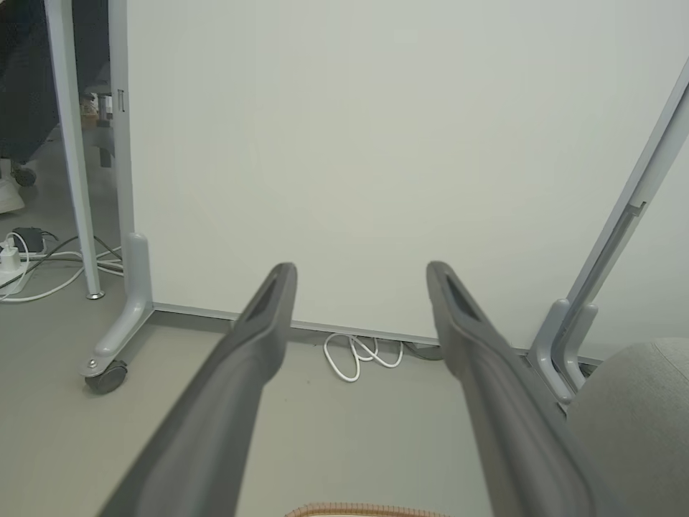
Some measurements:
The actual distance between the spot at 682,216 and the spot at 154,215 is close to 1.106 m.
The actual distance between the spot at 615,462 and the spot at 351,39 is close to 0.786 m.
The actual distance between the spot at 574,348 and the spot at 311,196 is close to 0.758 m.
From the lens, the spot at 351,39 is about 0.558 m away.
